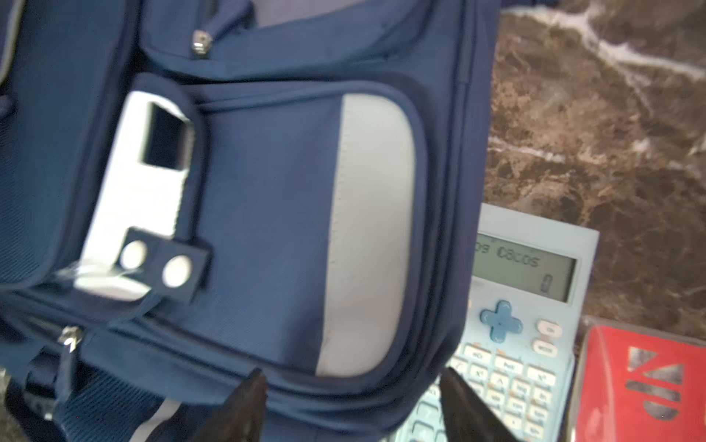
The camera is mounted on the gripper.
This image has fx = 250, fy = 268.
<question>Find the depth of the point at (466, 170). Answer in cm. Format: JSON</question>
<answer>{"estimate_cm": 10.5}</answer>
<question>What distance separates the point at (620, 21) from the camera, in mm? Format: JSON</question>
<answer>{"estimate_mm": 152}</answer>
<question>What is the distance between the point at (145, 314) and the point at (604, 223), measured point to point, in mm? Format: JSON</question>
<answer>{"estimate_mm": 258}</answer>
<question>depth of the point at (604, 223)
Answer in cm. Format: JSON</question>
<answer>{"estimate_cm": 14.7}</answer>
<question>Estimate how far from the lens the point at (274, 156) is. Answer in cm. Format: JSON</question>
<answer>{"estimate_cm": 11.5}</answer>
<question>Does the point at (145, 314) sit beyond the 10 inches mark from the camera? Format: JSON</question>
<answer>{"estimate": false}</answer>
